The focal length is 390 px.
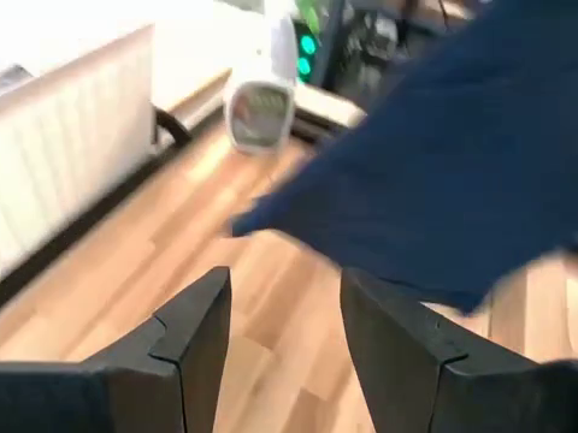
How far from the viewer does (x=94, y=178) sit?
48.1 centimetres

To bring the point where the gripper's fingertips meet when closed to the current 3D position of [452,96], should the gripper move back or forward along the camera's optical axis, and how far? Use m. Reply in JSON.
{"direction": "forward", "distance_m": 0.057}

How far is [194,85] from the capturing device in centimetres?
76.7

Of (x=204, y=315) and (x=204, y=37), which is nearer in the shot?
(x=204, y=315)

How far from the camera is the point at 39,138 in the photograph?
14.44 inches

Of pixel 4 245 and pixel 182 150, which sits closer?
pixel 4 245

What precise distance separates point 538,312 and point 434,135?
0.473 meters

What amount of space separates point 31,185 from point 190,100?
16.40 inches

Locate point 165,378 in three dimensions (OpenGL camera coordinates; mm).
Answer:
(-16, -21, -50)

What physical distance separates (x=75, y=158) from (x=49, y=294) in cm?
15.8

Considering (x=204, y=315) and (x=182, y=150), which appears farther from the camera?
(x=182, y=150)

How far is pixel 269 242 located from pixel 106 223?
0.218 m

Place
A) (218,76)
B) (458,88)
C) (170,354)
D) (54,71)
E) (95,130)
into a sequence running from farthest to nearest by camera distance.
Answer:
(218,76) → (95,130) → (54,71) → (458,88) → (170,354)

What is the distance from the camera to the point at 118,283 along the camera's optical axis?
1.452ft

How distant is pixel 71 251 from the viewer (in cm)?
45.8

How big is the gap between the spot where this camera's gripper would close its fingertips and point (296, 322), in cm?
36.0

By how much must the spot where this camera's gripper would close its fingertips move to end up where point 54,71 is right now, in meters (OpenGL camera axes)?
(-0.222, 0.158, -0.240)

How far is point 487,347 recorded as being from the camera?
0.221 feet

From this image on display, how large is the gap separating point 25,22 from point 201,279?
64.2 cm

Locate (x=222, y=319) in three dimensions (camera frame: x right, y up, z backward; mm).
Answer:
(-15, -23, -86)

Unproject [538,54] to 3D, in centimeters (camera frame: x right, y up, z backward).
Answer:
(9.8, 6.4, -16.2)

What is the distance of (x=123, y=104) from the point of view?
466 mm

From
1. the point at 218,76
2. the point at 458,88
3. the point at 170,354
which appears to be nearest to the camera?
the point at 170,354

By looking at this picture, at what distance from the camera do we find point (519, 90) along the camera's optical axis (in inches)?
6.60

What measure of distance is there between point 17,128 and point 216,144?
1.114 ft

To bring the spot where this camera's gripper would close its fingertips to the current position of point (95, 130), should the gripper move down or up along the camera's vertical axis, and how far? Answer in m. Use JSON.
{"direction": "up", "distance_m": 0.122}

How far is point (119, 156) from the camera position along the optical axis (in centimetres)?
51.0
